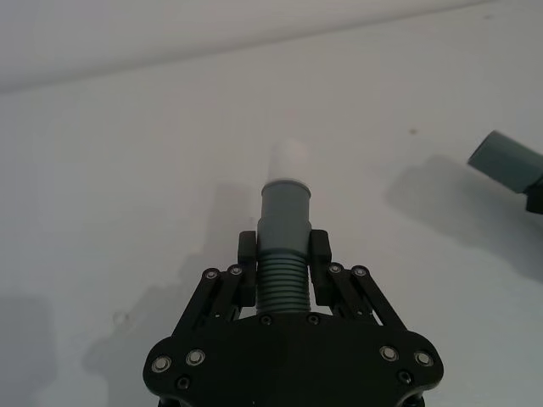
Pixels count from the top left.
[request] For the surface at [197, 187] and the surface at [243, 26], which is farther from the camera?
[reply] surface at [243, 26]
[request] Not the pixel distance, the real one: how far is the surface at [197, 187] from the surface at [151, 218] in cm? Just the number.
[reply] 4.0
[request] Along the viewing direction, how far away is the surface at [469, 276] in cm? Just the number.
[reply] 22.0
[request] What distance separates the surface at [289, 63] from the camera in cm? Just the number.
[reply] 35.7
[request] Which one is closer up, the surface at [335, 58] or the surface at [477, 225]?
[reply] surface at [477, 225]
[request] Judging from the image, how far is the surface at [289, 63] from the surface at [469, 276] in cm? Just the number.
[reply] 26.7
